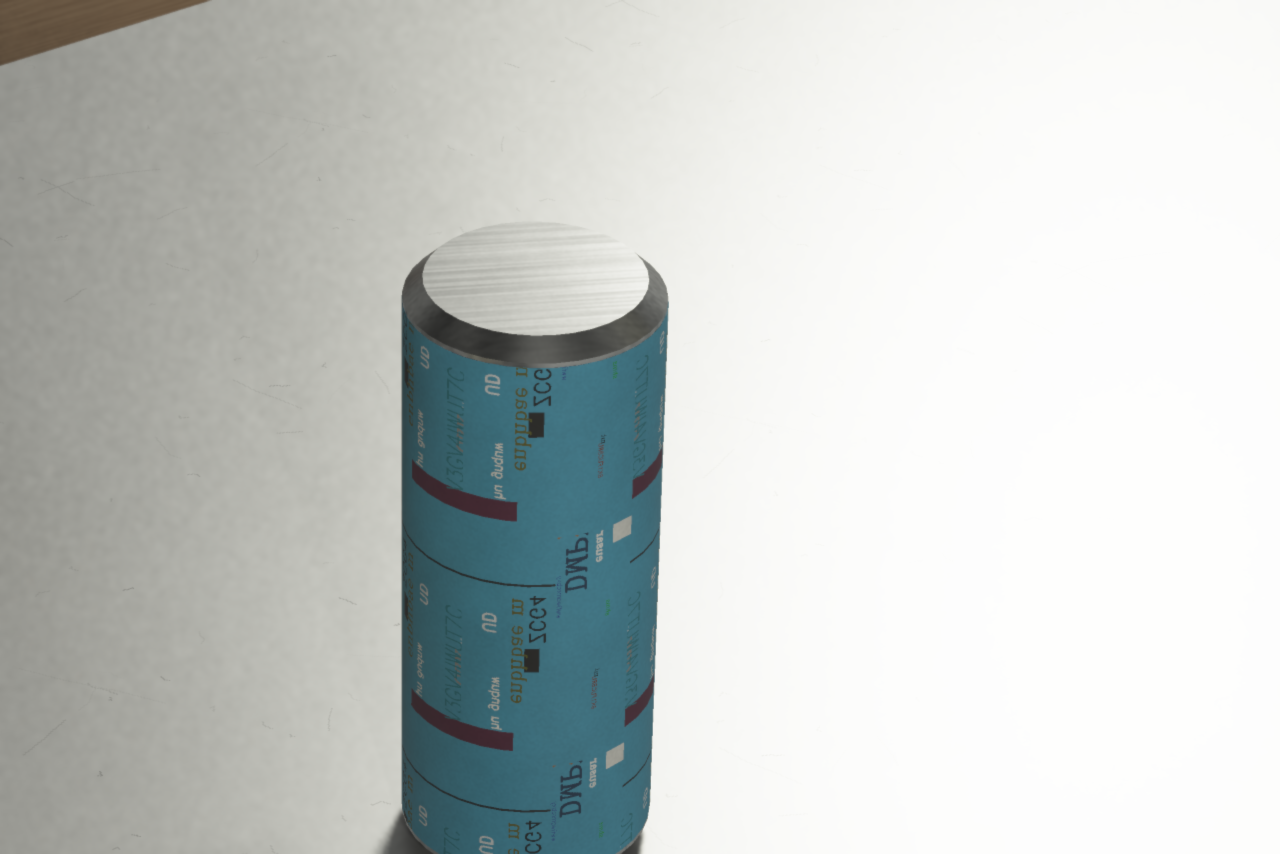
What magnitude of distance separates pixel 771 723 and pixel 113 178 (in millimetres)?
294

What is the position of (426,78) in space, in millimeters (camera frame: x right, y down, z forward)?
(-59, -97, 1250)

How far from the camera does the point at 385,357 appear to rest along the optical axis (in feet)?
3.684

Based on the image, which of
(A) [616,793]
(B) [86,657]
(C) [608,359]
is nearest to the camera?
(C) [608,359]

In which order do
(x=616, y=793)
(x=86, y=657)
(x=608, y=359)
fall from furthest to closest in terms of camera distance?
1. (x=86, y=657)
2. (x=616, y=793)
3. (x=608, y=359)

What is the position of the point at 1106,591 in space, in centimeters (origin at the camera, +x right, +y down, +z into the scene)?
(10.8, 3.8, 104.4)

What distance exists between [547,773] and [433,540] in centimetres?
5.7

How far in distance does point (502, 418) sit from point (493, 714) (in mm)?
71

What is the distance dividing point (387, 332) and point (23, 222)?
0.362ft

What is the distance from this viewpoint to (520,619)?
2.966ft

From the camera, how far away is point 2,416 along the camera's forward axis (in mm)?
1094

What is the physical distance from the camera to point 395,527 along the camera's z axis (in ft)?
3.470

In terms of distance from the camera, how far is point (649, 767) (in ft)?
3.116

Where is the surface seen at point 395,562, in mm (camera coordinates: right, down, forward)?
(-57, 31, 1045)

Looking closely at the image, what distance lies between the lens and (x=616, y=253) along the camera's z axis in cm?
90.1

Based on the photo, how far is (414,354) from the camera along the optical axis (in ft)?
2.912

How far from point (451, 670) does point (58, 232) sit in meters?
0.296

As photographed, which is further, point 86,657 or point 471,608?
point 86,657

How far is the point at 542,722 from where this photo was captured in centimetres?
91.8

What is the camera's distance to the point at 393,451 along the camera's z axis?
1086 millimetres

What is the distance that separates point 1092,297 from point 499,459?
0.312 metres

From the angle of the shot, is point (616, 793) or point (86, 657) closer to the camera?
point (616, 793)
